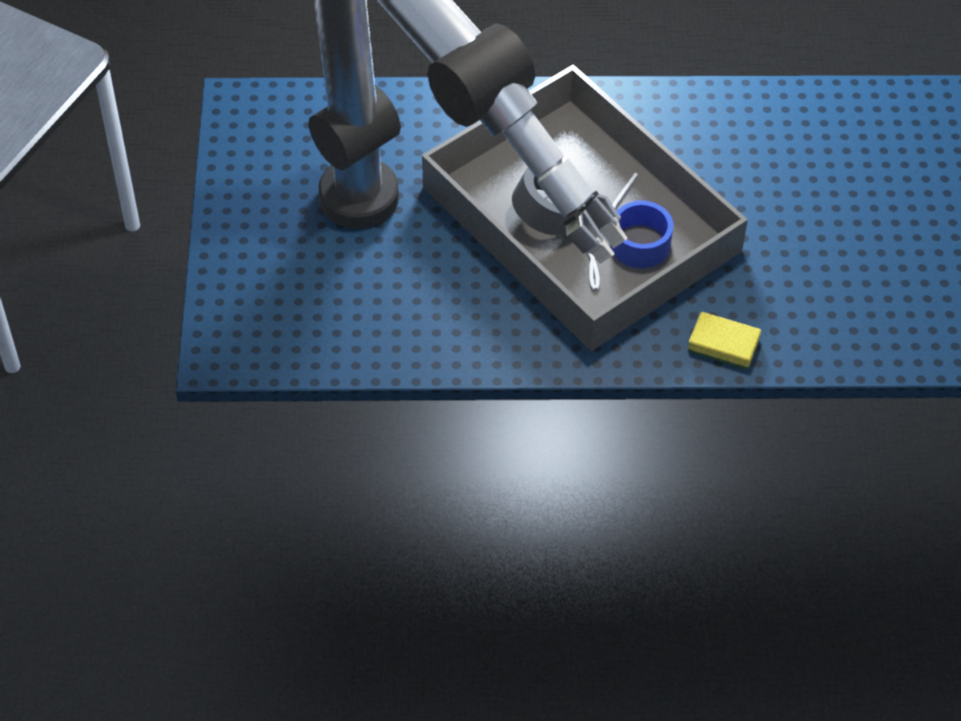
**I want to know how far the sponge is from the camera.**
3.03 m.

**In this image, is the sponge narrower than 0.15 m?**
Yep.

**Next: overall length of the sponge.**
0.09 m.

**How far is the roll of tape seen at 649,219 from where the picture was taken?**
3.17 m.

